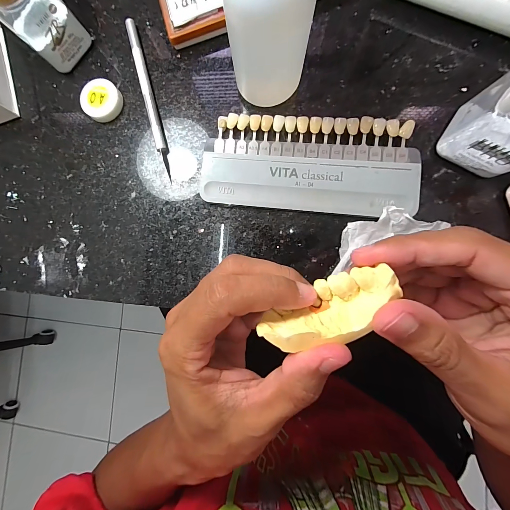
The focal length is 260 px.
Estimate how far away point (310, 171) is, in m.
0.183
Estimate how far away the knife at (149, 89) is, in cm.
21.1
